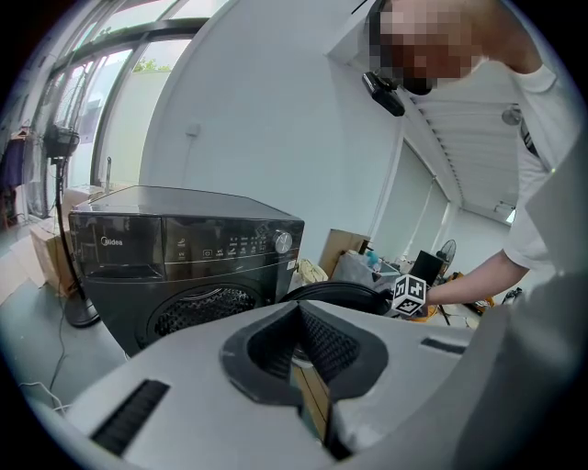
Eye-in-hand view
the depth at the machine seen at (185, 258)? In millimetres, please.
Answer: 230 millimetres
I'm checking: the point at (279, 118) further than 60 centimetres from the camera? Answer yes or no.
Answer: yes
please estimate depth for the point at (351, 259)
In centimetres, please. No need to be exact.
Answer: 133 centimetres
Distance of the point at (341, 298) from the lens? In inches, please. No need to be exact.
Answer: 17 inches
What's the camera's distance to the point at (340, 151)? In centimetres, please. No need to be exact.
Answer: 114 centimetres
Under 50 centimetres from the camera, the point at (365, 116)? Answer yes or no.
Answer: no
